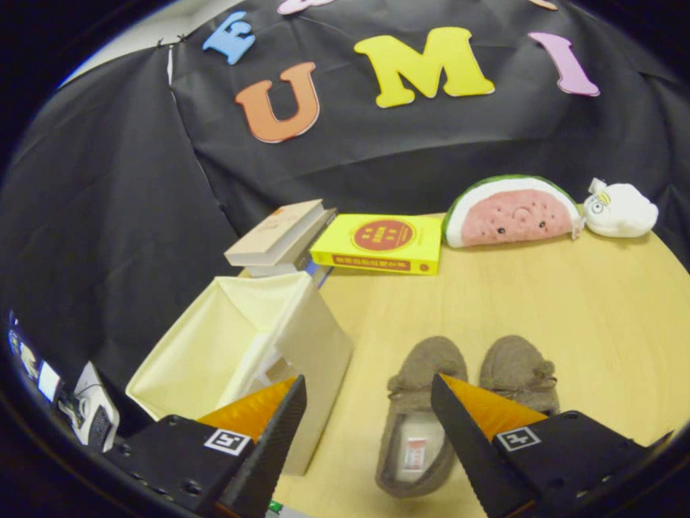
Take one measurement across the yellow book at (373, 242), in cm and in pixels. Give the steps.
Physical size ≈ 25.8 cm
Edges: (317, 239), (440, 246)
Size in the image = √((440 - 317)² + (246 - 239)²) = 123 px
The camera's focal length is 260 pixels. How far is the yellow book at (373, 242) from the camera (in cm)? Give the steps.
Depth = focal length · physical size / size in the image = 260 · 25.8 / 123 = 54.5 cm
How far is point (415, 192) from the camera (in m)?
0.791
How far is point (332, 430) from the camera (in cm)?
24.4
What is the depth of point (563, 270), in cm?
38.3
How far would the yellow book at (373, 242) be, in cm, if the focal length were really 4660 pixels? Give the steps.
Depth = focal length · physical size / size in the image = 4660 · 25.8 / 123 = 977.5 cm
